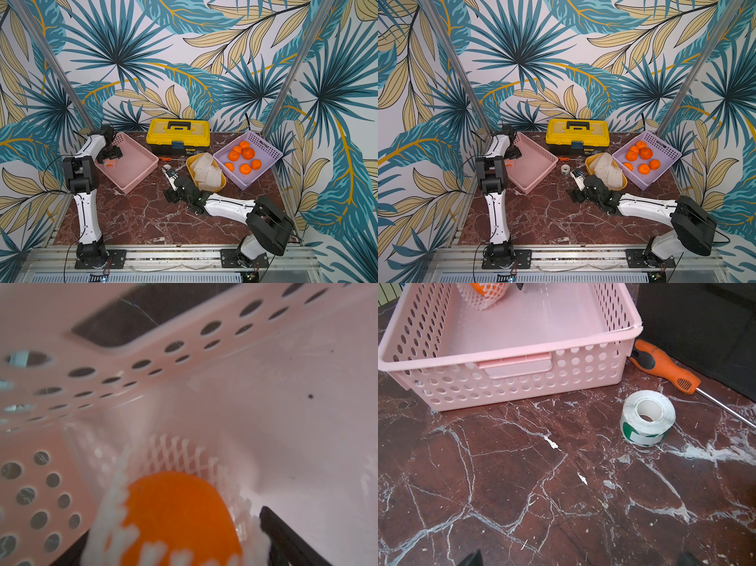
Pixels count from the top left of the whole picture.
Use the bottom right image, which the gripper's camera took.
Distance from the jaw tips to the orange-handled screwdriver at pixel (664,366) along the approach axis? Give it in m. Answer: About 0.218 metres.
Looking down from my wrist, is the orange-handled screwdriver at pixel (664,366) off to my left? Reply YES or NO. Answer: NO
